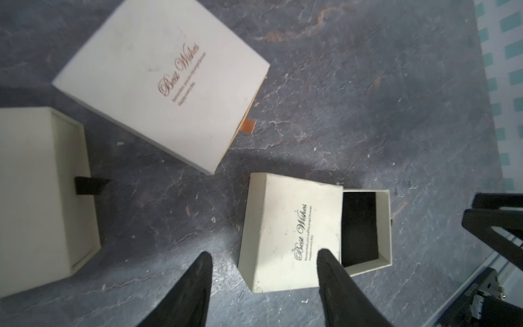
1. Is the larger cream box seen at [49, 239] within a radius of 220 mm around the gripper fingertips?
Yep
